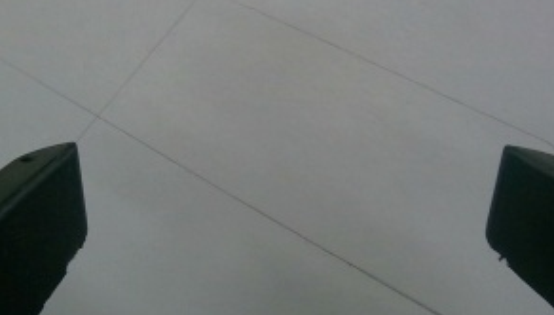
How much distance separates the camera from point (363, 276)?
0.17 meters

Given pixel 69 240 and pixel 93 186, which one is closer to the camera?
pixel 69 240

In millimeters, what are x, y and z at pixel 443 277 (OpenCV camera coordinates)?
(65, 48, 171)

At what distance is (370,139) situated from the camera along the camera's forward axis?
0.19 m

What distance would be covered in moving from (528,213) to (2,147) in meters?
0.20

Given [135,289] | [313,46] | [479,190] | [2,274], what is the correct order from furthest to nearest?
[313,46] → [479,190] → [135,289] → [2,274]

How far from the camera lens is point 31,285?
0.07m

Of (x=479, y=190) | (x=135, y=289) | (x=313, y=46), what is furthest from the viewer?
(x=313, y=46)

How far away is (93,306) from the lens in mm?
160

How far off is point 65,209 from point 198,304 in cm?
9.6

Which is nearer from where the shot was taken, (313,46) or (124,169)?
(124,169)

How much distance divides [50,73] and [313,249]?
0.504 feet

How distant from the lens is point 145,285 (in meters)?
0.16

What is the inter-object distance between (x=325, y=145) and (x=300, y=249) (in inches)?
1.90

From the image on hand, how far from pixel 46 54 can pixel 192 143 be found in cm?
9.4

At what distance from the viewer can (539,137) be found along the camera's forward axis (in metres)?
0.20

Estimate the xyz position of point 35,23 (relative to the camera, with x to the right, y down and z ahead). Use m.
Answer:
(-0.130, -0.072, 0.208)

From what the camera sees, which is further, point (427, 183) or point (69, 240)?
point (427, 183)

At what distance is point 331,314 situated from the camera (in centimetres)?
16.4

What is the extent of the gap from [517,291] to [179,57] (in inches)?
7.05

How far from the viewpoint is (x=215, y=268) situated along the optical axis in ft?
0.55

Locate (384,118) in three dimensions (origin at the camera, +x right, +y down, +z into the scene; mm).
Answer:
(50, -18, 196)

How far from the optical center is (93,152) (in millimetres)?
183
